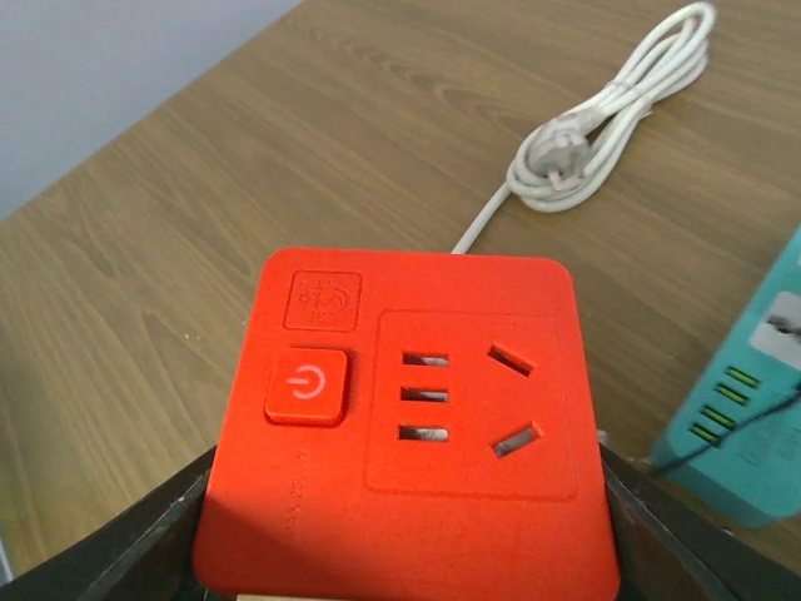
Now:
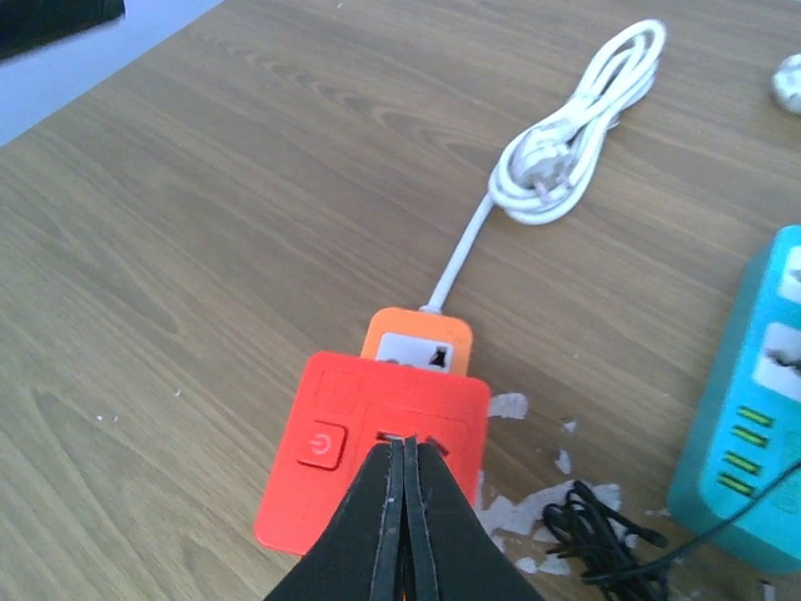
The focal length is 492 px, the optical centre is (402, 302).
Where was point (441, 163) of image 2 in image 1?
[490, 135]
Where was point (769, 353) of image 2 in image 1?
[771, 320]
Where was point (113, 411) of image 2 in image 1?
[196, 332]
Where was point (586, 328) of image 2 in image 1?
[602, 291]
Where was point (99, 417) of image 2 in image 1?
[186, 335]
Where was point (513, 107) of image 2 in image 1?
[569, 80]
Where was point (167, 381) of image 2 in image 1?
[237, 312]
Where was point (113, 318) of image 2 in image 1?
[203, 260]
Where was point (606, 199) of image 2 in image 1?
[647, 170]
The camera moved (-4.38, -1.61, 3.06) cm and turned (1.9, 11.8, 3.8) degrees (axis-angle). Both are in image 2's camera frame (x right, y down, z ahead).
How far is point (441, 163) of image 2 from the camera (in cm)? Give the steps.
In image 1: (490, 135)
Lens distortion: small
With the camera's turn undone = (490, 135) rotated by (-1.9, -11.8, -3.8) degrees = (377, 153)
Parallax in x = 377 - 441 = -64 px
Pixels from centre = 377 - 402 = -25 px
Depth = (focal length * move right - pixels from centre * move ahead) / parallax = (492 * (-4.38) - (-25) * 3.06) / (-64) = (-2154.96 - (-76.5)) / (-64) = -2078.46 / (-64) = 32.5 cm
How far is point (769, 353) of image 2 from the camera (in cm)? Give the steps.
In image 1: (771, 320)
Lens distortion: small
With the camera's turn undone = (771, 320) rotated by (-1.9, -11.8, -3.8) degrees = (633, 315)
Parallax in x = 633 - 769 = -136 px
Pixels from centre = 633 - 402 = 231 px
Depth = (focal length * move right - pixels from centre * move ahead) / parallax = (492 * (-4.38) - 231 * 3.06) / (-136) = (-2154.96 - 706.86) / (-136) = -2861.82 / (-136) = 21.0 cm
